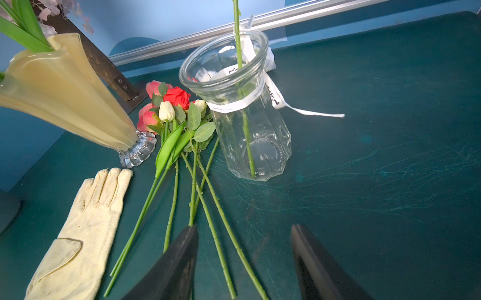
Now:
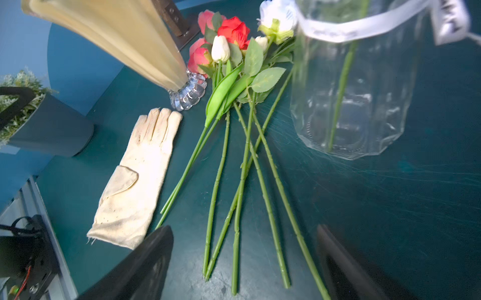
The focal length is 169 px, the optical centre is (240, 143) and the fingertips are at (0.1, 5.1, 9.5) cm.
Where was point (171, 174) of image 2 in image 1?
[122, 231]
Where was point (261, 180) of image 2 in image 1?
[206, 212]
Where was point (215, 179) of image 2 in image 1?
[168, 223]
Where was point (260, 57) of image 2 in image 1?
[199, 116]
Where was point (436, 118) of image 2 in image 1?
[311, 143]
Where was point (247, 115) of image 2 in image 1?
[192, 161]
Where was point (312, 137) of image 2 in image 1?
[240, 169]
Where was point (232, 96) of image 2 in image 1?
[178, 147]
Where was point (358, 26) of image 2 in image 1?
[230, 106]
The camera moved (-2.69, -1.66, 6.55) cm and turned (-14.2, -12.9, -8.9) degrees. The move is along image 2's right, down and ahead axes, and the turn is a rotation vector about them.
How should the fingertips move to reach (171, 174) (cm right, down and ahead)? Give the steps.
In image 1: (122, 231)
Lens distortion: small, but non-square pixels can throw off triangulation
Depth by eye ≈ 29.8 cm
Right of the camera ≈ -12.1 cm
Down from the camera ≈ 5.2 cm
Offset = (right, down, depth) - fingertips = (-12.1, 5.2, 29.8) - (0.1, 5.1, 9.5) = (-12.2, 0.1, 20.3) cm
Between the fingers? no
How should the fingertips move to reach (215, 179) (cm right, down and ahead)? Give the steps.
In image 1: (168, 223)
Lens distortion: small, but non-square pixels can throw off triangulation
Depth by eye ≈ 25.4 cm
Right of the camera ≈ -3.7 cm
Down from the camera ≈ 5.2 cm
Offset = (right, down, depth) - fingertips = (-3.7, 5.2, 25.4) - (0.1, 5.1, 9.5) = (-3.8, 0.1, 15.9) cm
Between the fingers? no
